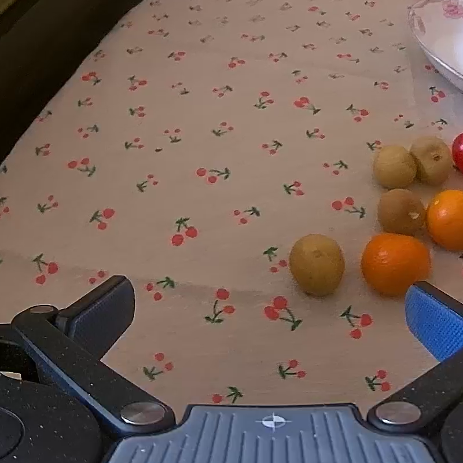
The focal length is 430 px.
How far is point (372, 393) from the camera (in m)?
0.181
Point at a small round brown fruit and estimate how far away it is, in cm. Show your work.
Position in the image: (318, 263)
Opposite edges: (316, 234), (316, 296)
Size in the image = 296 − 234 = 62 px
Physical size ≈ 3.0 cm
Distance = focal length × physical size / size in the image = 430 × 3.0 / 62 = 20.8 cm
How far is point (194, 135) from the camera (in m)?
0.274
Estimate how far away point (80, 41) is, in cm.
33.4
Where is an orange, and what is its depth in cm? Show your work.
Position in the image: (394, 260)
Opposite edges: (391, 296), (400, 234)
Size in the image = √((400 − 391)² + (296 − 234)²) = 63 px
Physical size ≈ 3.1 cm
Distance = focal length × physical size / size in the image = 430 × 3.1 / 63 = 21.2 cm
